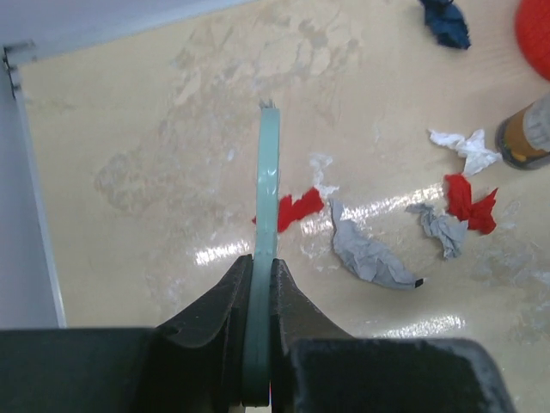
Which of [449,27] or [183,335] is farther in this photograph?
[449,27]

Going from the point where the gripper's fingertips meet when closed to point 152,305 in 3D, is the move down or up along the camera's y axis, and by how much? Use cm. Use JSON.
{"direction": "down", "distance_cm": 9.1}

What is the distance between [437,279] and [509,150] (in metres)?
0.179

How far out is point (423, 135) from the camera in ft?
1.402

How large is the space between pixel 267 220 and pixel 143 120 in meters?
0.350

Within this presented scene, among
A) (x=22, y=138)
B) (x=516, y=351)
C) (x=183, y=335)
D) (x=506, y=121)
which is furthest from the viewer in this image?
(x=22, y=138)

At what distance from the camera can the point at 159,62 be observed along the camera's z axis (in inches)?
17.65

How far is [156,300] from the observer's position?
1.324 ft

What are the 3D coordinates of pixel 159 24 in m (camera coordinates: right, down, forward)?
(-0.167, -0.254, 0.456)

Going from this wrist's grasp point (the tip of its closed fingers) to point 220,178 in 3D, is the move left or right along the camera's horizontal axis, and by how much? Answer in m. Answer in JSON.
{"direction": "left", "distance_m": 0.068}

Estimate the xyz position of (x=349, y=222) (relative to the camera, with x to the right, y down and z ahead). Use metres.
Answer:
(0.084, 0.016, 0.409)

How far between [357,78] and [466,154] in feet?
0.544

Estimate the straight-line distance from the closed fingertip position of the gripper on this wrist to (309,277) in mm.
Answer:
267

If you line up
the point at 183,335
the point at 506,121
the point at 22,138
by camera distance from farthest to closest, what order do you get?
the point at 22,138, the point at 506,121, the point at 183,335

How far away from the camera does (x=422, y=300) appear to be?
0.399m

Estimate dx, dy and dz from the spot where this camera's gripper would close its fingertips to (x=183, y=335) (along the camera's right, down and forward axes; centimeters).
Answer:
(-1.1, 0.1, -8.2)

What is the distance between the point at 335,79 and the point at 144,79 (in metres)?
0.254

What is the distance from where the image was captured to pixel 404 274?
402mm

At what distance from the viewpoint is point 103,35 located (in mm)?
456

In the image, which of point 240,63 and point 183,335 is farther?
point 240,63

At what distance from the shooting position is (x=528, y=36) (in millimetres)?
423

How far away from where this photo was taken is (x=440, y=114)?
16.97 inches

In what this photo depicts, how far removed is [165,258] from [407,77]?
1.277 feet

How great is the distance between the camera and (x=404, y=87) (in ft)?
1.433

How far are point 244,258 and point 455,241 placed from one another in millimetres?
343

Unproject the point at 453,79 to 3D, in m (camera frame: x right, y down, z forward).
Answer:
(0.228, -0.171, 0.437)

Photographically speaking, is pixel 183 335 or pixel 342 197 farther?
pixel 342 197
